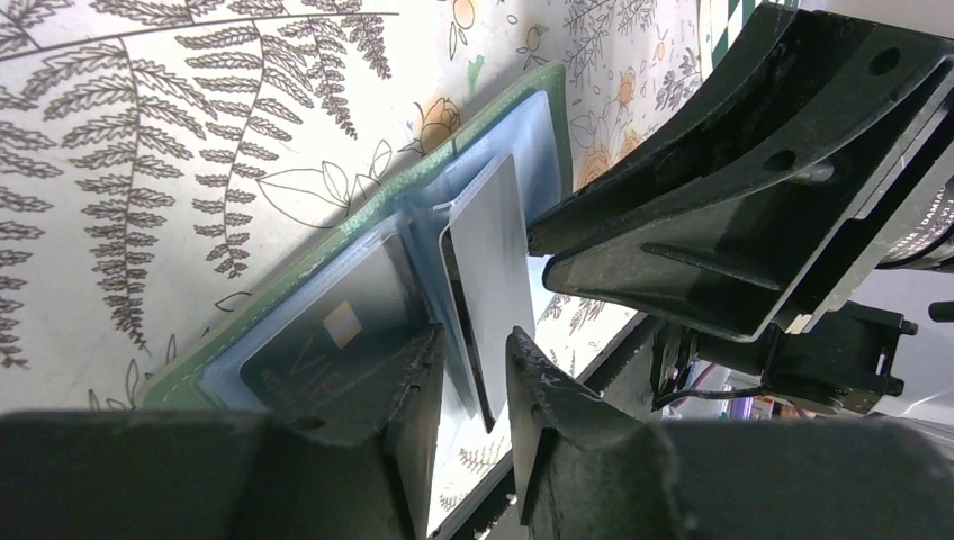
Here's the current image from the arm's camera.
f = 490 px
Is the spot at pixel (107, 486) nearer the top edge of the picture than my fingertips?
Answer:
No
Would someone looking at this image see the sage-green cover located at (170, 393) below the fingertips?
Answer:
Yes
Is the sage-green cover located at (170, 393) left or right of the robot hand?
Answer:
Left
